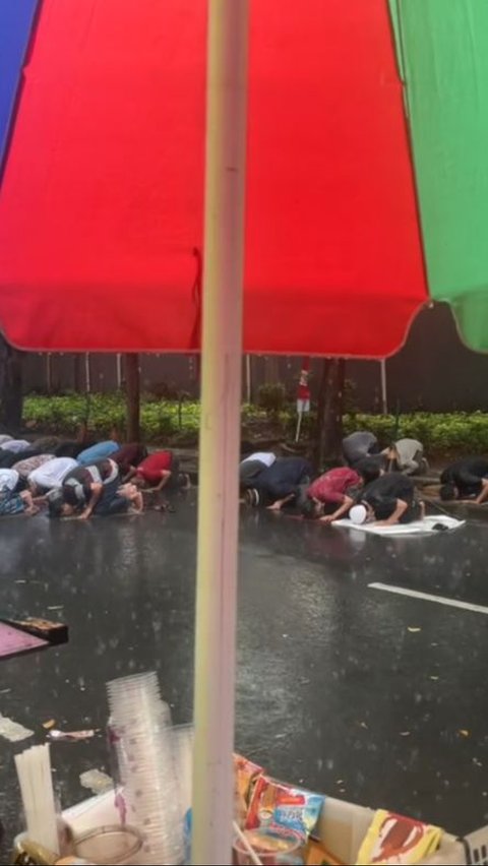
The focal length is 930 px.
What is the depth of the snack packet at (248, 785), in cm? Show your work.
Endpoints: (243, 756), (243, 826)
Actual size ≈ 22.2 cm
Size in pixels = 826 − 756 = 70 px
Depth = focal length × actual size / size in pixels = 930 × 22.2 / 70 = 294.9 cm
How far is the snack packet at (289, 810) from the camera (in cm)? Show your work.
Endpoints: (249, 800), (317, 823)
Actual size ≈ 21.8 cm
Size in pixels = √((317 − 249)² + (823 − 800)²) = 72 px
Depth = focal length × actual size / size in pixels = 930 × 21.8 / 72 = 281.6 cm
